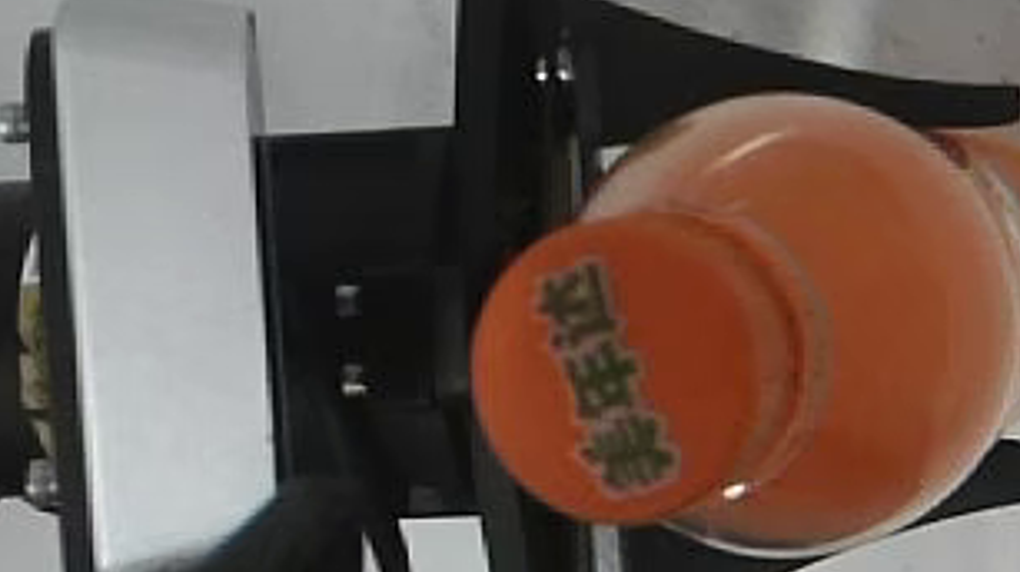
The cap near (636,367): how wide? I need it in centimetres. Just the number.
3.1
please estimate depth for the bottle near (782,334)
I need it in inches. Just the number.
6.0
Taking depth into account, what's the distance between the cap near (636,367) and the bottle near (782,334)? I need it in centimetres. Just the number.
1.6
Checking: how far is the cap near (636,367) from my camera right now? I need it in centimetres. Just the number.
14.5
